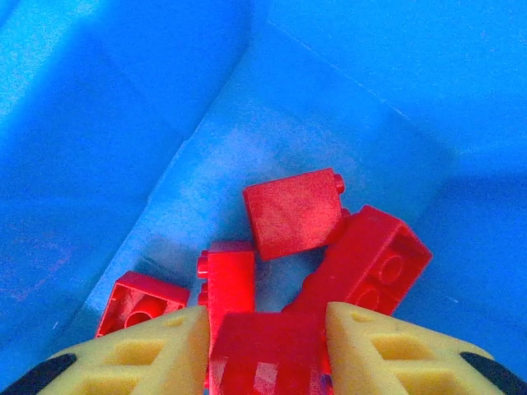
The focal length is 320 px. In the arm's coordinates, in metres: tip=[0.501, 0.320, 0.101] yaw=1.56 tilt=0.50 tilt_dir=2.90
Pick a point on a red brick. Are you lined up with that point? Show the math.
Red brick: pixel (265, 355)
Where the gripper would land: (263, 308)
Offset right in the image: about -0.002 m
Offset up in the image: about -0.010 m
Image right, in the arm's axes = (cos(yaw), sin(yaw)) = (cos(1.56), sin(1.56)) = (0.011, 1.000)
Image up, in the arm's axes = (-sin(yaw), cos(yaw)) = (-1.000, 0.011)
Move = offset right * image right + offset up * image up = -0.002 * (0.011, 1.000) + (-0.010) * (-1.000, 0.011) = (0.010, -0.002) m
New position = tip + move = (0.501, 0.320) + (0.010, -0.002) = (0.511, 0.318) m
Length of the move = sqrt(0.010^2 + (-0.002)^2) = 0.010 m
Lined up (within 0.02 m)? 0.010 < 0.02, so yes
